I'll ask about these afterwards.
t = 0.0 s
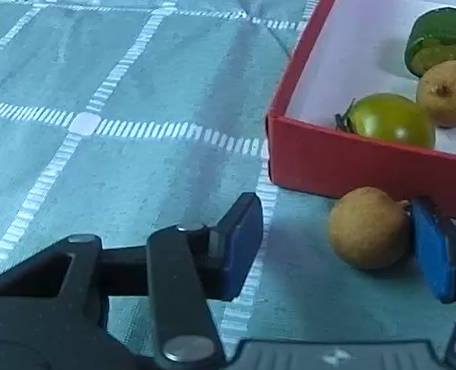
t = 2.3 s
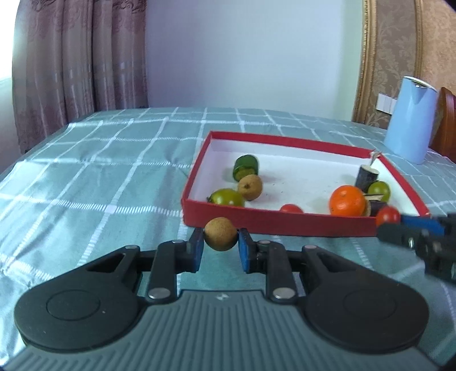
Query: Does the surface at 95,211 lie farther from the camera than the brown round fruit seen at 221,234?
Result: yes
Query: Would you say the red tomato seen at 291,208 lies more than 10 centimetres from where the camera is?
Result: yes
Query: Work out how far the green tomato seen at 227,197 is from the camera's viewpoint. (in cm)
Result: 20.0 centimetres
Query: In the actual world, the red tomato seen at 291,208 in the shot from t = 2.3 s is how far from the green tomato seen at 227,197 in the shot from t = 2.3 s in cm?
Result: 6.4 centimetres
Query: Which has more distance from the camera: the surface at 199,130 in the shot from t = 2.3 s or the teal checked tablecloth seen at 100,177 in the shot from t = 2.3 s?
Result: the surface at 199,130 in the shot from t = 2.3 s
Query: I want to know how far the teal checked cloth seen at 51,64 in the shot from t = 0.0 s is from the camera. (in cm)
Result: 25.6 centimetres
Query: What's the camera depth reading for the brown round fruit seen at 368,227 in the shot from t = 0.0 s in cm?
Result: 14.0 centimetres
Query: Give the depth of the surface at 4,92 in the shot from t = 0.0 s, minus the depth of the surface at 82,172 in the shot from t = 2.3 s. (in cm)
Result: -3.8 centimetres
